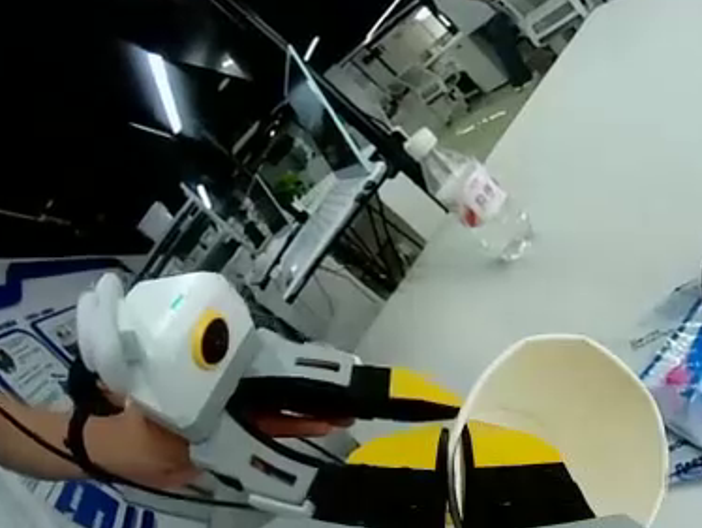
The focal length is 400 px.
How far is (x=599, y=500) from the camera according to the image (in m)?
0.084

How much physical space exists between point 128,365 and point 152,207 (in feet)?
15.582

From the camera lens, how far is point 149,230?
431.3 cm

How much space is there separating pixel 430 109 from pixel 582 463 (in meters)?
5.059

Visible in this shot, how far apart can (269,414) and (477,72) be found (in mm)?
4532

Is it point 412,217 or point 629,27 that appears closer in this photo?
point 629,27

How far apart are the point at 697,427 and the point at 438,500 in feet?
0.549

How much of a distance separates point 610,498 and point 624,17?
0.968m

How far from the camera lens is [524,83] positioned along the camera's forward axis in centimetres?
336.1

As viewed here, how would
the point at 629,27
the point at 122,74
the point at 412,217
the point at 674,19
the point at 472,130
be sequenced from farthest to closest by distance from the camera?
the point at 472,130, the point at 122,74, the point at 412,217, the point at 629,27, the point at 674,19

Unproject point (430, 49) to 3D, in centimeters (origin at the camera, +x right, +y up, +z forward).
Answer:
(90.0, 271.5, 444.2)

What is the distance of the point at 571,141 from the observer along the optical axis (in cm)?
47.5

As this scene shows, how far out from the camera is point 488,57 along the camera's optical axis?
3.493 meters

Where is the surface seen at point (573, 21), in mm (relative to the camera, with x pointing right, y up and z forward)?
(1505, 1770, 2132)

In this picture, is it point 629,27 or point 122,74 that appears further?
point 122,74

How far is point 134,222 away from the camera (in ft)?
14.593

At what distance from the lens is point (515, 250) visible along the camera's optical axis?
40.7 cm

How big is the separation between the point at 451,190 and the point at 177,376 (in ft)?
1.024

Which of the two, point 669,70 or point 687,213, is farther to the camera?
point 669,70

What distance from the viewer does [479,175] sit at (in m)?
0.381

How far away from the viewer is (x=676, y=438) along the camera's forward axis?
0.490 ft

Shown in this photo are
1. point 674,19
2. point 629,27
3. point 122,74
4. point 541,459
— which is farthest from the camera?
point 122,74

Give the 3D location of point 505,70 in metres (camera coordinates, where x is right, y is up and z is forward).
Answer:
(1.479, 1.963, 3.430)
